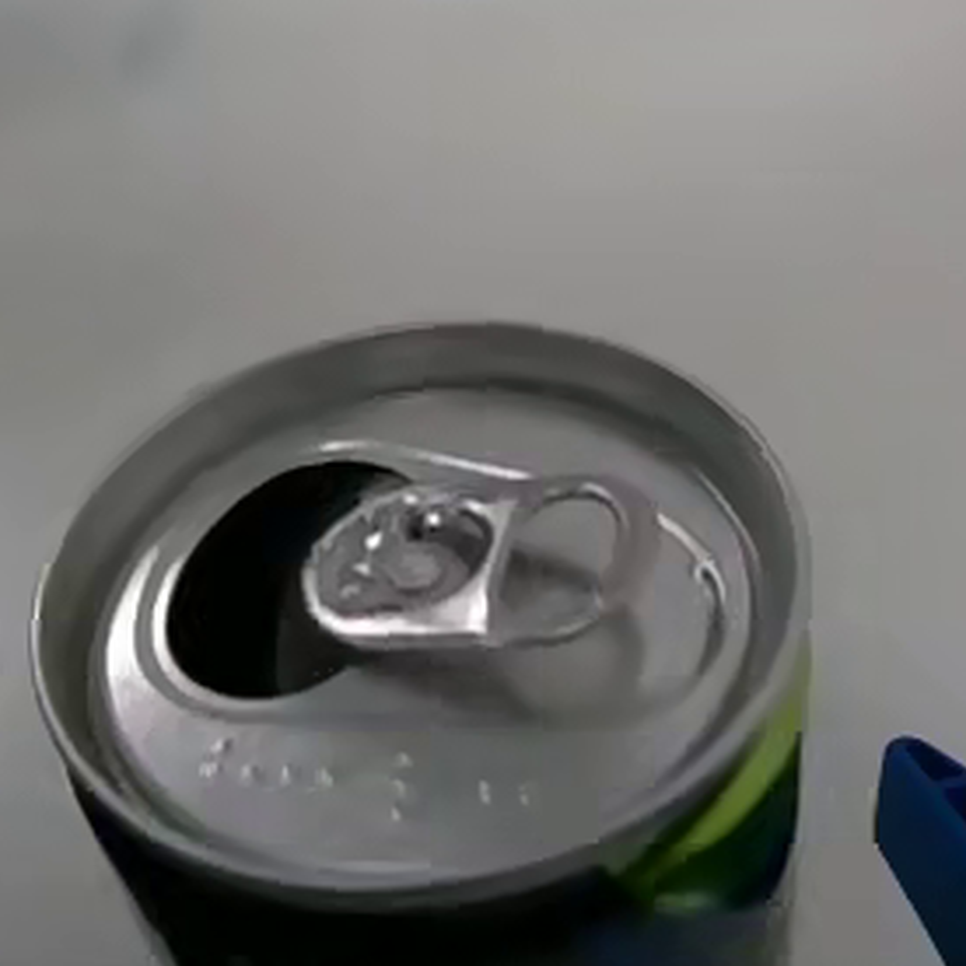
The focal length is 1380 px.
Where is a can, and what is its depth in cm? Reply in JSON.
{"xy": [460, 771], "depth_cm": 8.3}
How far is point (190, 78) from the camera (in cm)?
41.4
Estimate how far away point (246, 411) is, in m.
0.112
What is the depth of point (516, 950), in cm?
7.9
